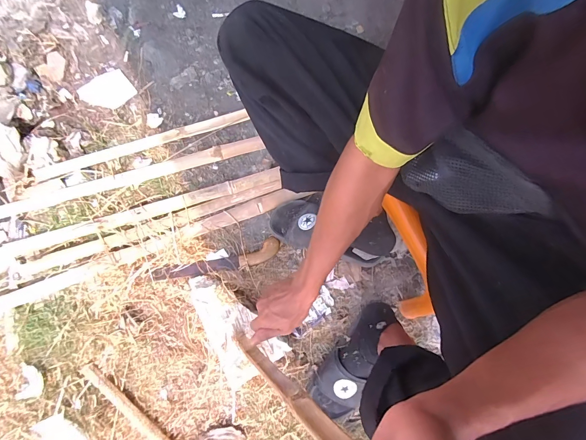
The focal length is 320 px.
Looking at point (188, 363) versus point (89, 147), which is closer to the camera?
point (188, 363)

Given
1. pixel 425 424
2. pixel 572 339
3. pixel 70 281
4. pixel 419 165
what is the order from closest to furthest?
pixel 425 424 < pixel 572 339 < pixel 419 165 < pixel 70 281

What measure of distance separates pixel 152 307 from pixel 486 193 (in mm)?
664

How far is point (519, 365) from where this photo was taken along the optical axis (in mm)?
242

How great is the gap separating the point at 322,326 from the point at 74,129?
747mm

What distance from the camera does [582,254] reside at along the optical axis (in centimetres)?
33.4

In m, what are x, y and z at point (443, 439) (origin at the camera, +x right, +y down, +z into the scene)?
(0.092, 0.134, 0.193)

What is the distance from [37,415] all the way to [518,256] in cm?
90.6

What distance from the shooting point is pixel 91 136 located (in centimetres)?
75.5

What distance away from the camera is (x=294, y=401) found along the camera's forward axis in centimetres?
33.8

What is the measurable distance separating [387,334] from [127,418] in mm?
549

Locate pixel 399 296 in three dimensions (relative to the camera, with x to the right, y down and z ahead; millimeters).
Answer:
(237, 170, 702)

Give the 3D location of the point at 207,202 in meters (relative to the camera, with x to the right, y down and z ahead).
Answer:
(-0.192, -0.040, 0.708)

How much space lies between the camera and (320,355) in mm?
669

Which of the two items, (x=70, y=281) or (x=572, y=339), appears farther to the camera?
(x=70, y=281)

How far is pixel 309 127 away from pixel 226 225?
0.335 metres

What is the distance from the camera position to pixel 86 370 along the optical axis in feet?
2.141

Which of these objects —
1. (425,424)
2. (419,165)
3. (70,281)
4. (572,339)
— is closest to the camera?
(425,424)

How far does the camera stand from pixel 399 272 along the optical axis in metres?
0.717

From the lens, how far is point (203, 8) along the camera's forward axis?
2.678 ft

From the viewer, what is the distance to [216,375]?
658 millimetres

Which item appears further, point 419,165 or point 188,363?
point 188,363

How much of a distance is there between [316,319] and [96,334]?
18.39 inches
